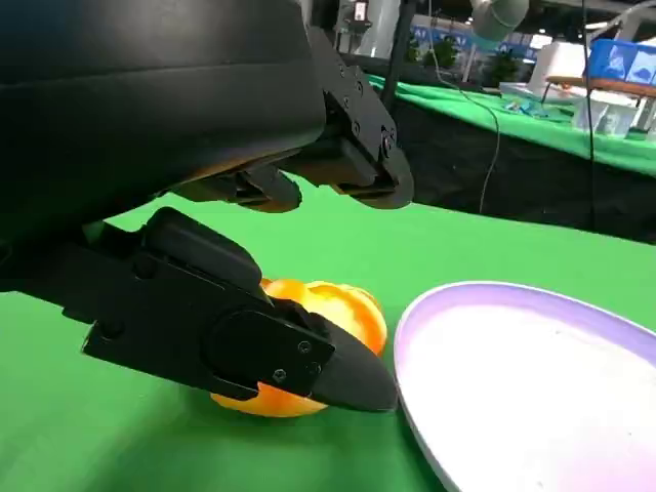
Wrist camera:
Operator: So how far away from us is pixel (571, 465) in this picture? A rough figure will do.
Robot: 7 inches from the camera.
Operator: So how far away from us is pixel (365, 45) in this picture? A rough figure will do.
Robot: 60 inches from the camera.
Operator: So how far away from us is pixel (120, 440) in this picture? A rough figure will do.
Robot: 6 inches from the camera.
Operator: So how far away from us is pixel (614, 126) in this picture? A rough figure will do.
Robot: 31 inches from the camera.
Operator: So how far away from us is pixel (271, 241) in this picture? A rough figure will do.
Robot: 14 inches from the camera.
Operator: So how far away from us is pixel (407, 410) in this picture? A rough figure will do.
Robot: 6 inches from the camera.
